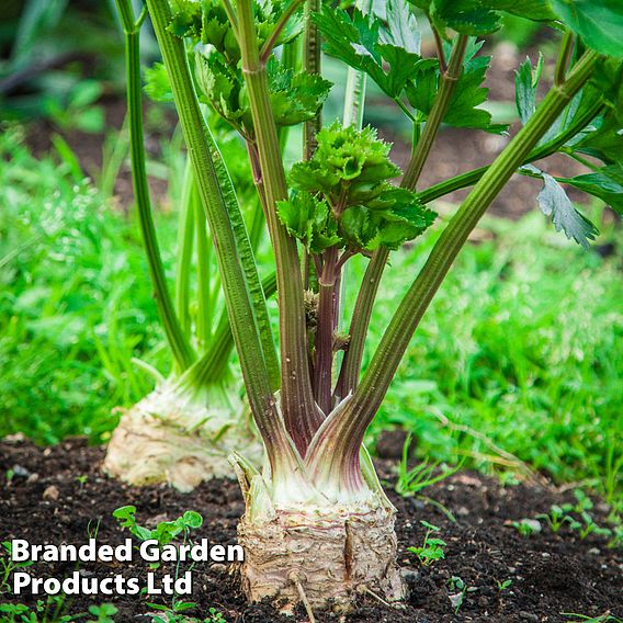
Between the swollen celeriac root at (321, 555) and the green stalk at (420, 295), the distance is 18.0 cm.
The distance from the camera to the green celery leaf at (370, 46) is 82.2 cm.
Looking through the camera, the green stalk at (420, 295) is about 82.8 cm away.
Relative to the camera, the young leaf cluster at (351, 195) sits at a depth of 80.9 cm.
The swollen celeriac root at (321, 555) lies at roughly 85.0 cm from the camera.
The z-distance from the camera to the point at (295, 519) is 84.6 cm.
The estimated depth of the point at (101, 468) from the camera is 114.4 cm.
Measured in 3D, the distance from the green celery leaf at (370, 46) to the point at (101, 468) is 49.3 cm.
